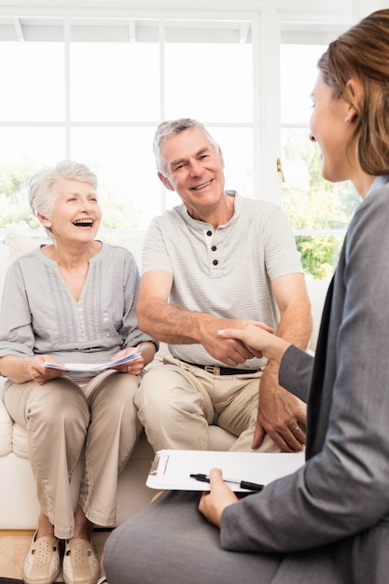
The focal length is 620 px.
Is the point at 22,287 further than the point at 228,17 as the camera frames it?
No

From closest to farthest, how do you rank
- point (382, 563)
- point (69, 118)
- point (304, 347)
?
point (382, 563)
point (304, 347)
point (69, 118)

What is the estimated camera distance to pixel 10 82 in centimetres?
362

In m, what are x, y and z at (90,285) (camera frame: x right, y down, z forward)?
(-0.36, -0.02, 2.16)

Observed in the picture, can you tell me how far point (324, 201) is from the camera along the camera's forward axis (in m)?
3.77

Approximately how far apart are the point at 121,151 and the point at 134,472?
2.10 meters

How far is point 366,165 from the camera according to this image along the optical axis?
961 mm

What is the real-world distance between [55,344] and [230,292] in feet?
2.03

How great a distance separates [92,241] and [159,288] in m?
0.46

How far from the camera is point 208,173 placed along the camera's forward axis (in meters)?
2.06

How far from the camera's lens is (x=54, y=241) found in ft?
7.38

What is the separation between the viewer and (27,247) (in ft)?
8.29

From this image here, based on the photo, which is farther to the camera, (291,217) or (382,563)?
(291,217)

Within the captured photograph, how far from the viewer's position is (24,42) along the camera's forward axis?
11.7 feet

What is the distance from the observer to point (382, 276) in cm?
78

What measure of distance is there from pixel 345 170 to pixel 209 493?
0.60 meters

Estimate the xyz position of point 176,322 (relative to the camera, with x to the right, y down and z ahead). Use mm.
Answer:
(-52, 90, 1840)

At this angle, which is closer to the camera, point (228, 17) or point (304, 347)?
point (304, 347)

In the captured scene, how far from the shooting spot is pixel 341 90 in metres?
0.98

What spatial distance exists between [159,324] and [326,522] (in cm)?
113

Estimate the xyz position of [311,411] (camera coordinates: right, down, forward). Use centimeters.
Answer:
(17, 18, 93)

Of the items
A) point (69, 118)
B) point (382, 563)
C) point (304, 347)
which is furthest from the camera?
point (69, 118)

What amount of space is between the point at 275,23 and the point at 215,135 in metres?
0.73
